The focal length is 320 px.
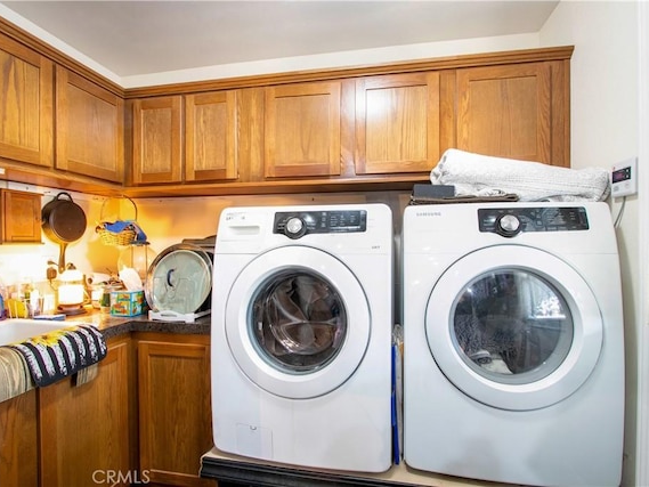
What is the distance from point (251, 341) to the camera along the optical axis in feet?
3.77

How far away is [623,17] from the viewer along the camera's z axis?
1083 mm

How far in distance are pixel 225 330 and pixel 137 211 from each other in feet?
5.14

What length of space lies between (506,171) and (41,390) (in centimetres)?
191

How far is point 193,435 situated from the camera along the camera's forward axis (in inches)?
61.9

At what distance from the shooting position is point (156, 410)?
1609 mm

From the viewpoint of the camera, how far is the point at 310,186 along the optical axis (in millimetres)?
1795

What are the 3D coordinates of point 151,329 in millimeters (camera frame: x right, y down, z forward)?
(-856, 423, 1612)

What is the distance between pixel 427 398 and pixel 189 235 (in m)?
1.81

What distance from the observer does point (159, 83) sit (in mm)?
2238

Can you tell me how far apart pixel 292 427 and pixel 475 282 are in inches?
30.3

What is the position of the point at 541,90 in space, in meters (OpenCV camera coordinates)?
(1.02, -0.72, 1.50)

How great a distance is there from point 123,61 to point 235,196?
3.57 feet

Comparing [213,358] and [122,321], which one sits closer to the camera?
[213,358]

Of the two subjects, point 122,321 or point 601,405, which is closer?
point 601,405

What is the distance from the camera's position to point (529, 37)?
1.80 m

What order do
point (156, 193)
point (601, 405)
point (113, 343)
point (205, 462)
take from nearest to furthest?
point (601, 405) → point (205, 462) → point (113, 343) → point (156, 193)

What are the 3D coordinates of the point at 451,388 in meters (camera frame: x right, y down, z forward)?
(0.39, 0.45, 0.99)

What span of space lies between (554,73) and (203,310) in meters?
2.09

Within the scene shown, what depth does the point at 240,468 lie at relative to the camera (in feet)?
3.61

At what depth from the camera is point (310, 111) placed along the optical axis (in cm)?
171

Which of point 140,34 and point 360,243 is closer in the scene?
point 360,243

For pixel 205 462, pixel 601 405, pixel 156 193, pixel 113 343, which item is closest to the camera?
pixel 601 405
